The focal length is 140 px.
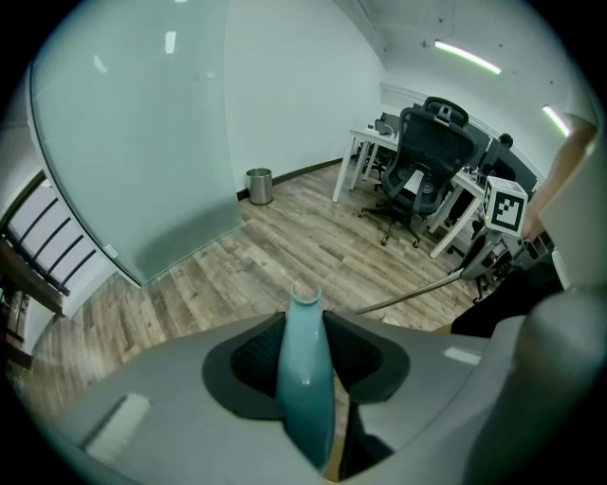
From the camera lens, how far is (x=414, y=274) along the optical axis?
94.2 centimetres

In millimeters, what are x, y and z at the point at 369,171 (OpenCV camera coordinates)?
(1054, -1136, 2036)

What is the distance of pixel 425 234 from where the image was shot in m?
1.331

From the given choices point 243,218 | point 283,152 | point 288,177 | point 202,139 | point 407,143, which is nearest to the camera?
point 202,139

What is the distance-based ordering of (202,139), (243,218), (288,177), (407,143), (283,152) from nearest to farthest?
(202,139) → (407,143) → (243,218) → (283,152) → (288,177)

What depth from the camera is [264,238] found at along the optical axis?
102.8 cm

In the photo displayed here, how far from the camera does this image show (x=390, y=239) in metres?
1.189

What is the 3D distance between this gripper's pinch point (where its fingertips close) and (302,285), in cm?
72.7

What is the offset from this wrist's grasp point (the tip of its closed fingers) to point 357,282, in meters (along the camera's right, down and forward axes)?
(0.331, 0.202, 0.745)

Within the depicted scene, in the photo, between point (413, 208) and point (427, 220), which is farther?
point (427, 220)

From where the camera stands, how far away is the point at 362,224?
4.221ft

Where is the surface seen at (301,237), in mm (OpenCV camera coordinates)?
(-18, -40, 1073)

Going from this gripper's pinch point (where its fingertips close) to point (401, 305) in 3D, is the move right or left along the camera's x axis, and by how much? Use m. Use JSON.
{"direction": "right", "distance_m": 0.617}

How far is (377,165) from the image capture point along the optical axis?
2.433 metres

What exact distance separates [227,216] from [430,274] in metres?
1.672

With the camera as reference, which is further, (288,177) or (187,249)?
(288,177)

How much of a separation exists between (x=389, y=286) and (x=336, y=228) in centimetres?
61.1

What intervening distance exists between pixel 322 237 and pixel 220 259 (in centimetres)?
75.2

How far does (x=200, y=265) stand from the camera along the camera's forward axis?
806 millimetres

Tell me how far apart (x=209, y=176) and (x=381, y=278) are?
4.170 ft

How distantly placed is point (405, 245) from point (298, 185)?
134.1 centimetres

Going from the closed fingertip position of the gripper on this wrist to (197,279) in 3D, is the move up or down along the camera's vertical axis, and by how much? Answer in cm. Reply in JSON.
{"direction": "down", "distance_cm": 17.4}

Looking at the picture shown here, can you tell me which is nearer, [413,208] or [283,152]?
[413,208]

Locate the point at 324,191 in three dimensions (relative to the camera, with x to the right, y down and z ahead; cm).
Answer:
(25.3, -60.5, 163.3)

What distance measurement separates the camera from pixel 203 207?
0.777 m

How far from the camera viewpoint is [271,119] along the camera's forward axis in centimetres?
107.6

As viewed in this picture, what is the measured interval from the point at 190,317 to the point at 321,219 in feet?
3.851
